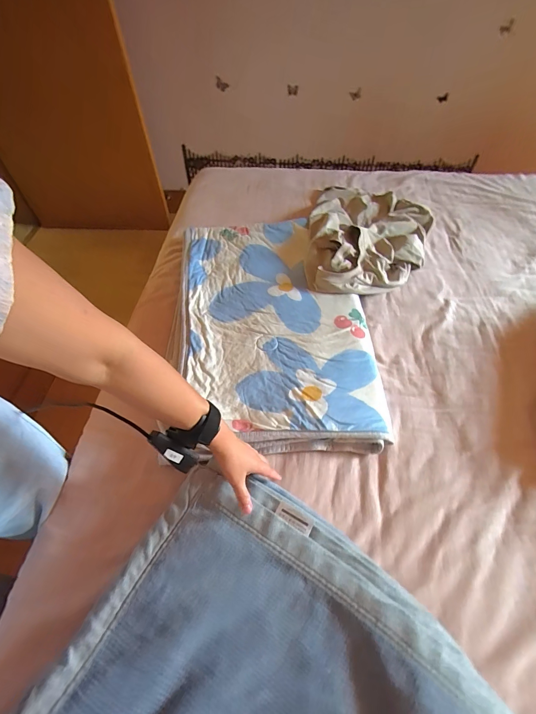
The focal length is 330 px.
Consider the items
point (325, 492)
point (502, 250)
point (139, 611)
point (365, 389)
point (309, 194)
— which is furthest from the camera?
point (309, 194)

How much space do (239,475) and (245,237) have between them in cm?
68.5

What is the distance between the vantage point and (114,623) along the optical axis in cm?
43.9

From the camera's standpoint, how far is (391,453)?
0.636 meters

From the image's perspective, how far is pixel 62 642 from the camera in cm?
47.5

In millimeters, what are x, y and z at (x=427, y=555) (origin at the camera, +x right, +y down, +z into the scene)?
(256, 319, 536)

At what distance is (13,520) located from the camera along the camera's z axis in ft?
1.735

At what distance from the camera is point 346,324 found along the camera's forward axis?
0.761m

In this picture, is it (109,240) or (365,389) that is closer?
(365,389)

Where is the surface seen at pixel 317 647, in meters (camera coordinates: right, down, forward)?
(0.063, 0.373, 0.427)

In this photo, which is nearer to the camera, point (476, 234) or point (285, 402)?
point (285, 402)

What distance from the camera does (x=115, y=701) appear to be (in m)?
0.391

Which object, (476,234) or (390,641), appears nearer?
(390,641)

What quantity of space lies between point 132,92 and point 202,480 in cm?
161.9

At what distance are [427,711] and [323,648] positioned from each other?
124 mm

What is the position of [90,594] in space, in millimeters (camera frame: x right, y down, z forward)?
(-270, 362, 507)

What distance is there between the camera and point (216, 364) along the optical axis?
69.7cm

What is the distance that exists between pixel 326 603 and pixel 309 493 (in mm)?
162

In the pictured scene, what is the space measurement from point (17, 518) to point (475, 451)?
0.810m

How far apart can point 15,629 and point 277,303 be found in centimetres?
73.7

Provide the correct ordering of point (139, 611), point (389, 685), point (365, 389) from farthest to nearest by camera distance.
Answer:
1. point (365, 389)
2. point (139, 611)
3. point (389, 685)

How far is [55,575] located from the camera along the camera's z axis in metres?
0.528

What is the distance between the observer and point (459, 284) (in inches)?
36.17
